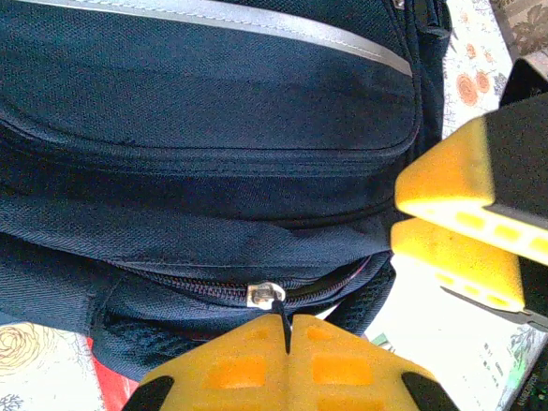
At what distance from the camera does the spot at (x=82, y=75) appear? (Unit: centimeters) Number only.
12.7
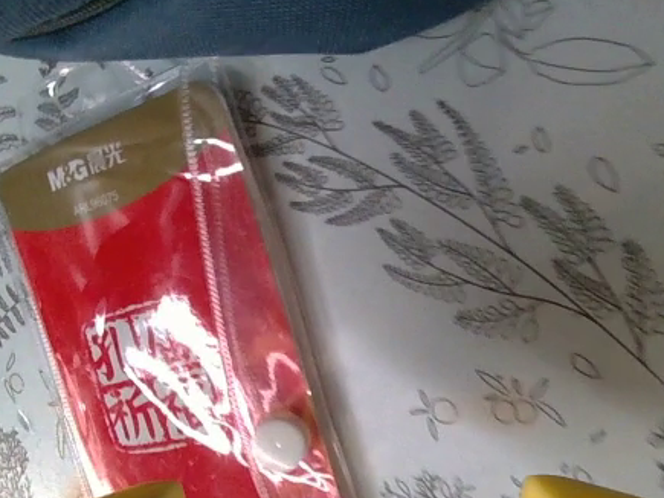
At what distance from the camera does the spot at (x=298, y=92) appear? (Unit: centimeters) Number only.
13.1
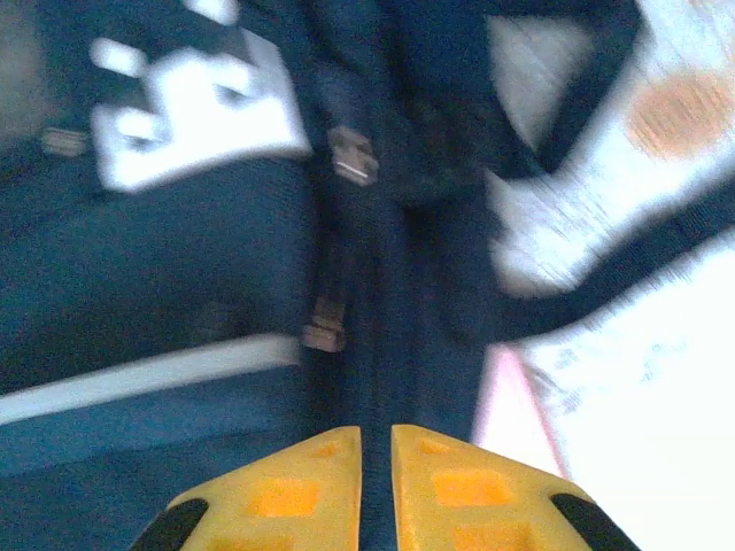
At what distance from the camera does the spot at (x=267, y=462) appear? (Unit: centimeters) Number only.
7.4
